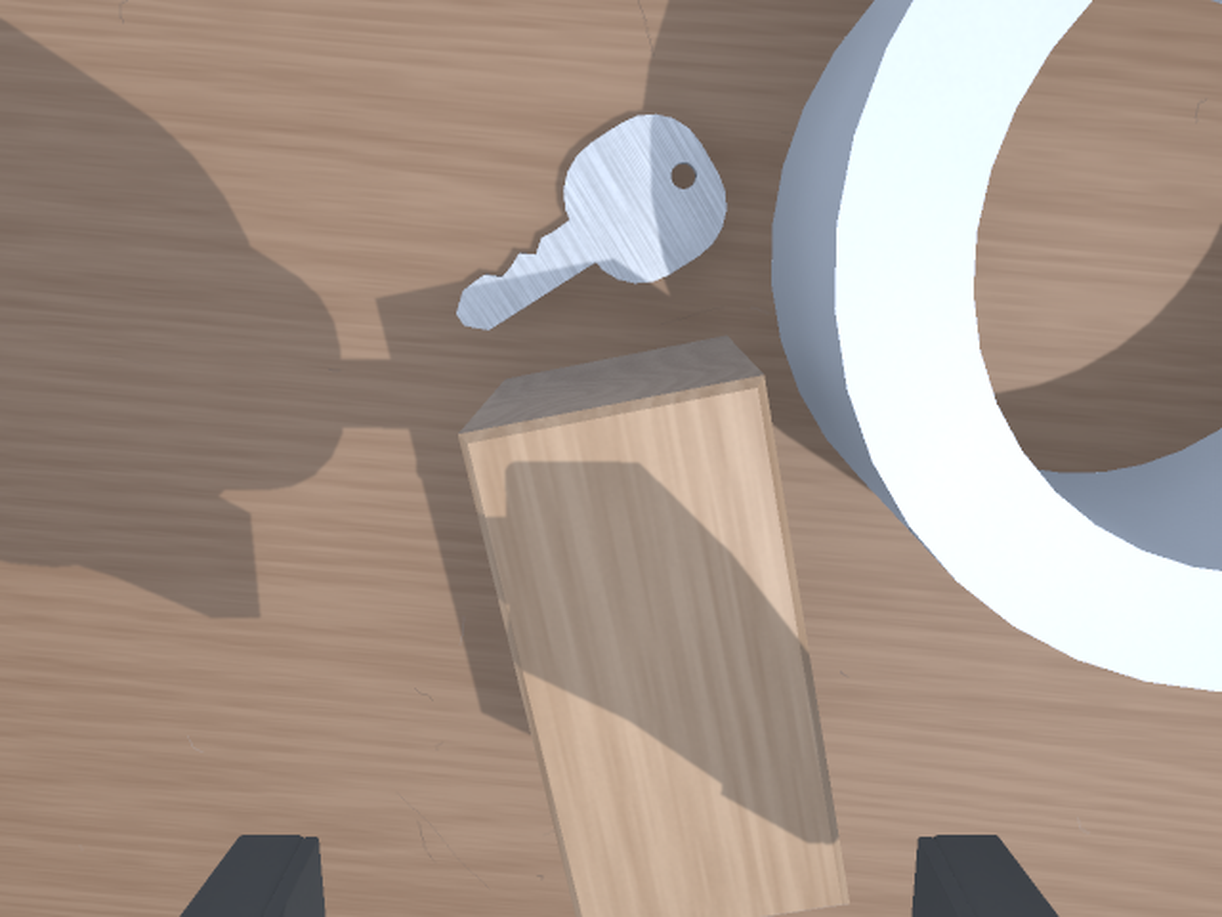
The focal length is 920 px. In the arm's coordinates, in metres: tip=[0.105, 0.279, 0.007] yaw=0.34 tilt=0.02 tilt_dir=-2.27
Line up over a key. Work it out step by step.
Key: pixel (615, 218)
Spot straight below the gripper: (619, 809)
Error right in the image ≈ -0.001 m
Error up in the image ≈ 0.077 m
Image right, in the arm's axes = (cos(yaw), sin(yaw)) = (cos(0.34), sin(0.34)) = (0.943, 0.333)
Image up, in the arm's axes = (-sin(yaw), cos(yaw)) = (-0.333, 0.943)
Move = error right × image right + error up × image up = -0.001 × (0.943, 0.333) + 0.077 × (-0.333, 0.943) = (-0.027, 0.072) m
Target = tip + move = (0.105, 0.279) + (-0.027, 0.072) = (0.078, 0.351) m
Length of the move = √((-0.027)² + 0.072²) = 0.077 m
Already lined up (within 0.02 m)? 0.077 ≥ 0.02, so no
